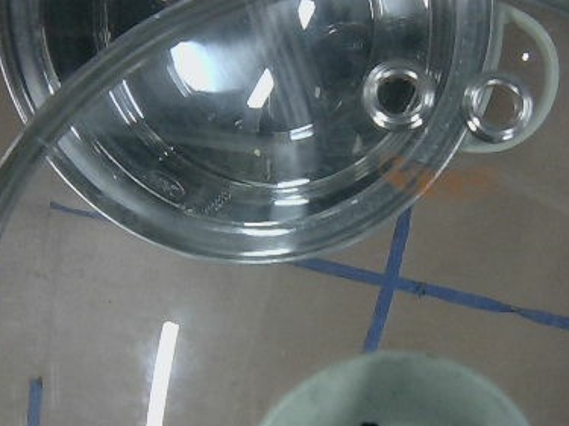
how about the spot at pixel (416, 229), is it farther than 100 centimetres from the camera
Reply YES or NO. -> NO.
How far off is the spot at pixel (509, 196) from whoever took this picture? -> 47.3 centimetres.
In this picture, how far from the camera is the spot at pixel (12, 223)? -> 19.4 centimetres.
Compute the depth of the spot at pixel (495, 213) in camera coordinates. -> 47.7 centimetres.
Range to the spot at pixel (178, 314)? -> 51.1 centimetres.
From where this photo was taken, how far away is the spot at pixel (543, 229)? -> 47.4 centimetres.
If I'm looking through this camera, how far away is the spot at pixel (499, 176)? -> 46.9 centimetres.
